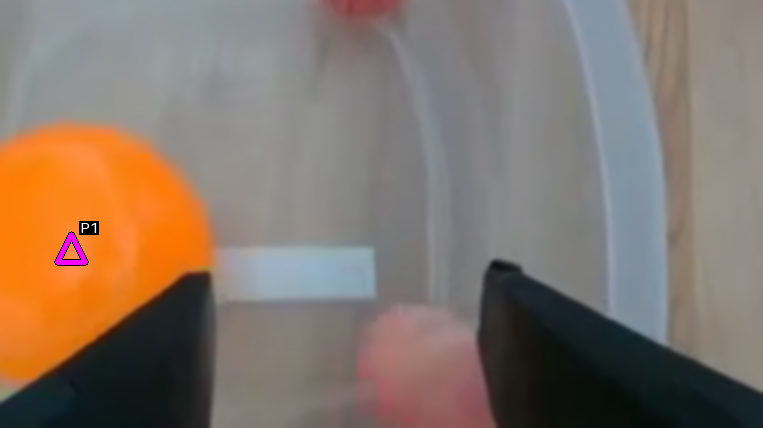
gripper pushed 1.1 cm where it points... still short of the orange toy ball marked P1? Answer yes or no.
yes
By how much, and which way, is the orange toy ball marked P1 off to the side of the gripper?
Roughly 4.5 cm to the left.
